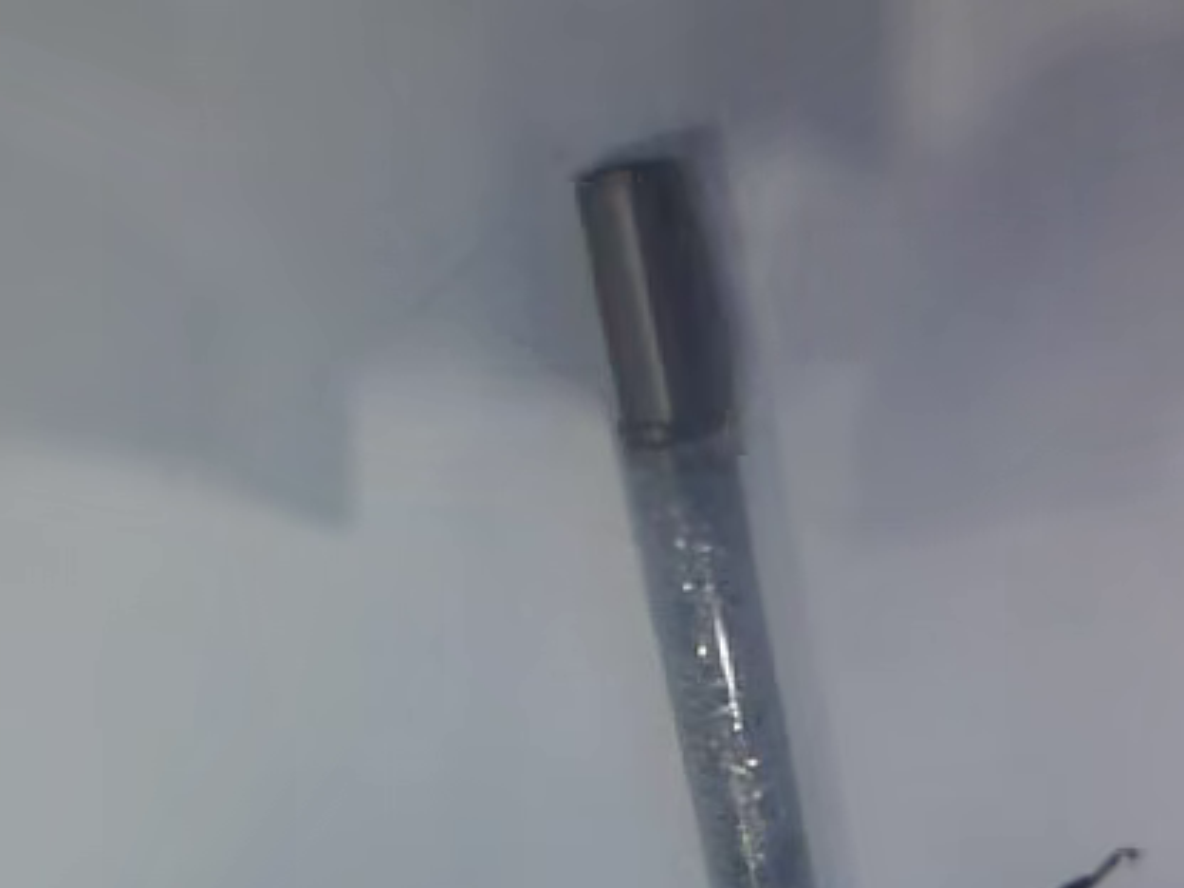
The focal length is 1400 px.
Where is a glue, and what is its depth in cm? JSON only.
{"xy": [715, 712], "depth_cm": 18.8}
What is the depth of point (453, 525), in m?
0.182
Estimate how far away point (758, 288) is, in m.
0.179
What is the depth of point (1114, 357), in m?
0.192
